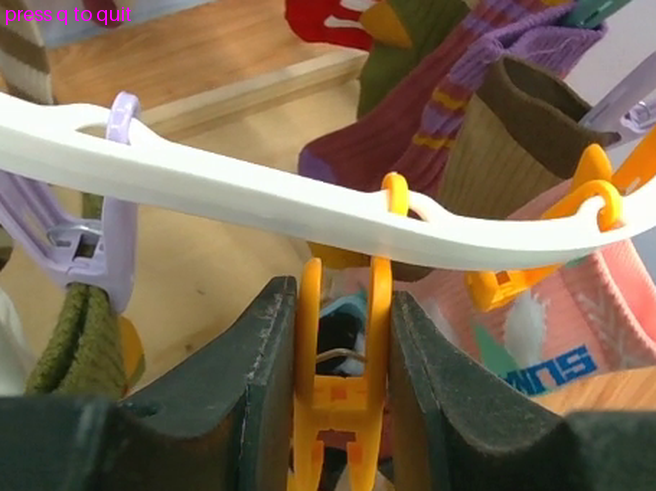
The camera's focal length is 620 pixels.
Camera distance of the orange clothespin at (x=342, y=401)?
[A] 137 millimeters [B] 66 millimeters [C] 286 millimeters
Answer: [A] 137 millimeters
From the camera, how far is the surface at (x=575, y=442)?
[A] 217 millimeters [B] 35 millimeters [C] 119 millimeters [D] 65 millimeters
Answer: [B] 35 millimeters
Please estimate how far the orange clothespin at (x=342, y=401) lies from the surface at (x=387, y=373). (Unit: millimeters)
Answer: 14 millimeters
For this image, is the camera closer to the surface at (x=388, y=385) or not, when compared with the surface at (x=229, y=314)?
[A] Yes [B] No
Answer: [A] Yes
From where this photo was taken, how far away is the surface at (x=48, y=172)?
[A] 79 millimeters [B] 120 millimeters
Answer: [B] 120 millimeters
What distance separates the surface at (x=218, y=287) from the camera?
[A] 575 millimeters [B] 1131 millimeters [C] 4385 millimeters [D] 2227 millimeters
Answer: [A] 575 millimeters
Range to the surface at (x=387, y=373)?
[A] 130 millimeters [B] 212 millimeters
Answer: [A] 130 millimeters
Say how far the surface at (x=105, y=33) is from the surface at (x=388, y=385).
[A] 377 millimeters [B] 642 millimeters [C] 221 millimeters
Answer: [B] 642 millimeters
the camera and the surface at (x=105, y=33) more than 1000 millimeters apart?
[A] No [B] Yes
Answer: [A] No
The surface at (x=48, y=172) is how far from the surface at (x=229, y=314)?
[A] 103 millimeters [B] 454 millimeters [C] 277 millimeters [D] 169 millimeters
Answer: [B] 454 millimeters
